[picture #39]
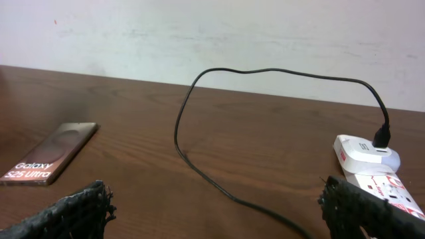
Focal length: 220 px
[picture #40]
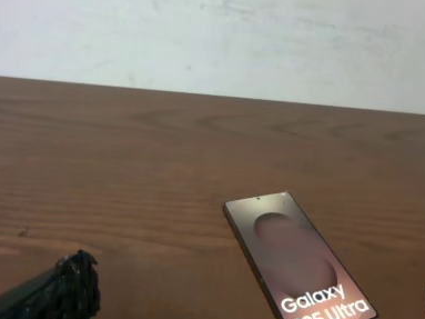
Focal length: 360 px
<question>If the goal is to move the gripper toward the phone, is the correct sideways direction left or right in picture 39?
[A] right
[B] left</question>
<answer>B</answer>
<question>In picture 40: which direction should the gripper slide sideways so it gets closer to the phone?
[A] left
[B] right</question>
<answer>B</answer>
